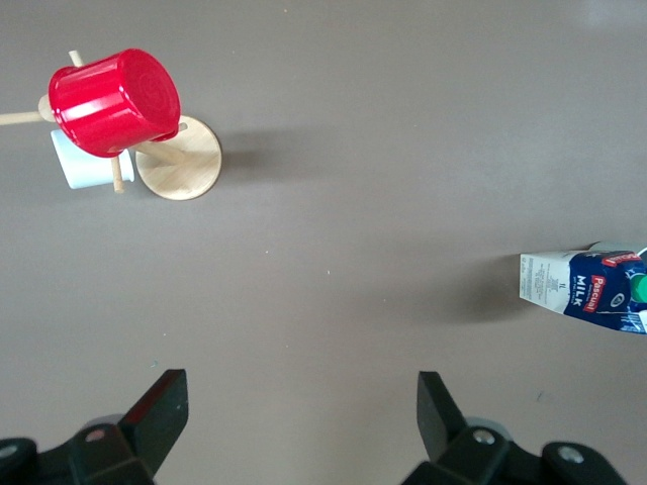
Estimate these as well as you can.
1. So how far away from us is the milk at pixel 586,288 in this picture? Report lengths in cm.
47.7
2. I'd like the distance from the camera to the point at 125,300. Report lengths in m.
0.606
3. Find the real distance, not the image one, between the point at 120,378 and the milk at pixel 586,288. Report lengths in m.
0.680
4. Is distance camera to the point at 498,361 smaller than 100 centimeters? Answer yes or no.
Yes.
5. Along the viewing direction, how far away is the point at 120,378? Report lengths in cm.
61.7
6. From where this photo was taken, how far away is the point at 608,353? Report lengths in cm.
63.7
